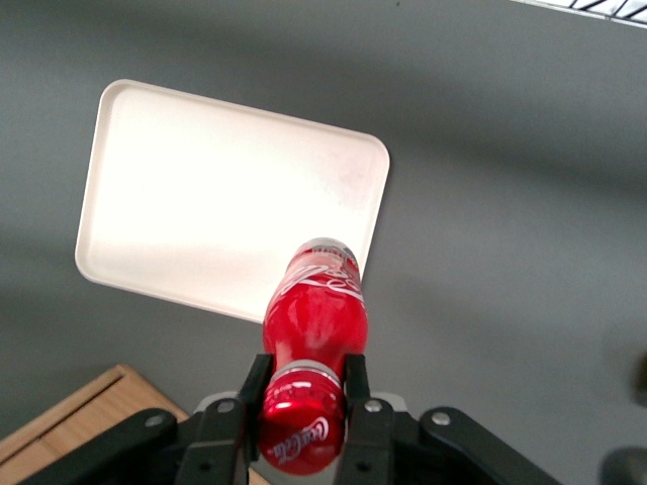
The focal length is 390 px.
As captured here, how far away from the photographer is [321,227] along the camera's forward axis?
20.14 inches

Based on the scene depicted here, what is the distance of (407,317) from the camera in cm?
52.0

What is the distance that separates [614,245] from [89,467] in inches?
23.42

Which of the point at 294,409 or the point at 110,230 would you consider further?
the point at 110,230

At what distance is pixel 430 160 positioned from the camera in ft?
1.63

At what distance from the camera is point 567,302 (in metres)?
0.51

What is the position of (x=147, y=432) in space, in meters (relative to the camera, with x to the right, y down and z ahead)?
(-0.046, 0.048, 0.098)

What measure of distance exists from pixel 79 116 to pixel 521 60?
0.57 m

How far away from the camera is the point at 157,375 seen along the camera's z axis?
543 mm

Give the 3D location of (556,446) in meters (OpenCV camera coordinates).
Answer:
(0.314, 0.280, 0.531)

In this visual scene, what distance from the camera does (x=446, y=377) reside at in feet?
1.73

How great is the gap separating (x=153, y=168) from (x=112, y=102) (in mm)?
99

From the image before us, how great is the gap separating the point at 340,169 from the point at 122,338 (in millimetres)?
381

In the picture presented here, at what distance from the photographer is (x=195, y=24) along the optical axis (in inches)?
19.33

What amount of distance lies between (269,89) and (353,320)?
16.02 inches

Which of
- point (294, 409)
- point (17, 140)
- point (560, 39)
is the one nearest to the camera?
point (294, 409)

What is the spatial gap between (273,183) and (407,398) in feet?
1.13

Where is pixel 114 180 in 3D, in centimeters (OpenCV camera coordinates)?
(-28.5, -8.4, 51.6)

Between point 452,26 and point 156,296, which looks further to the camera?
point 156,296

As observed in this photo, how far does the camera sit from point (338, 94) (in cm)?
49.4

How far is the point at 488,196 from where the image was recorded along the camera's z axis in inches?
19.68

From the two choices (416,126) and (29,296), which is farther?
(29,296)

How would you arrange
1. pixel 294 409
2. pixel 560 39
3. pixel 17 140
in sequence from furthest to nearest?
pixel 17 140
pixel 560 39
pixel 294 409
